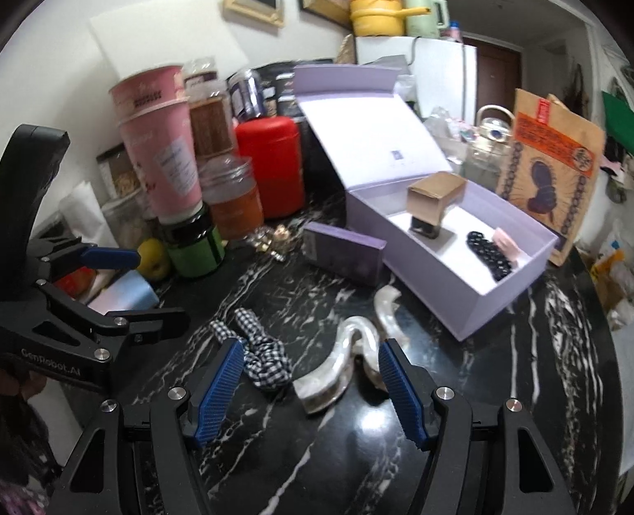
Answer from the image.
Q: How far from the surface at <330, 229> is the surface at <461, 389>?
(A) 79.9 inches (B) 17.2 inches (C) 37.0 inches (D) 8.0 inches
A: D
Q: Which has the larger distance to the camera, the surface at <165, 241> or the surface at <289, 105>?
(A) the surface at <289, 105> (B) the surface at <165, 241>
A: A
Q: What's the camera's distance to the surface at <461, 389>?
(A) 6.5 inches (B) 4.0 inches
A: A
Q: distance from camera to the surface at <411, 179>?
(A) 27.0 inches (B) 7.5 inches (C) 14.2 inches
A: C
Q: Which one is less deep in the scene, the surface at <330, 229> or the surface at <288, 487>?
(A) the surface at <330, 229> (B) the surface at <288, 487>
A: B
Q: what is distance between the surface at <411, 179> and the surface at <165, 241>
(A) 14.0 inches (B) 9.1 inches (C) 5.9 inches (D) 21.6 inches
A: A
